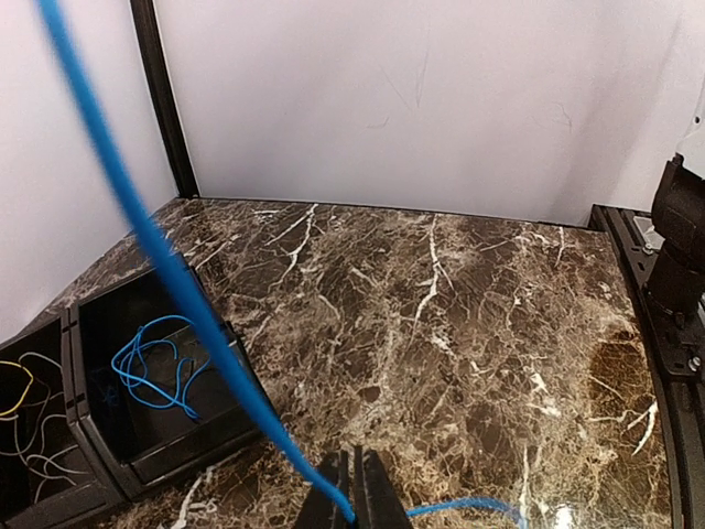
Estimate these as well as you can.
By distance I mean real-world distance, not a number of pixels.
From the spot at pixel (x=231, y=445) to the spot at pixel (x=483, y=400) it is 18.3 centimeters.
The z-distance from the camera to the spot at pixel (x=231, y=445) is 22.0 centimeters.
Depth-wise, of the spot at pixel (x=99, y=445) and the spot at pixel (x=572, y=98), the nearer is the spot at pixel (x=99, y=445).
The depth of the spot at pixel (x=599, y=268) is 35.9 centimeters.
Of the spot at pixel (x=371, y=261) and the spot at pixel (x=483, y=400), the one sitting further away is the spot at pixel (x=371, y=261).
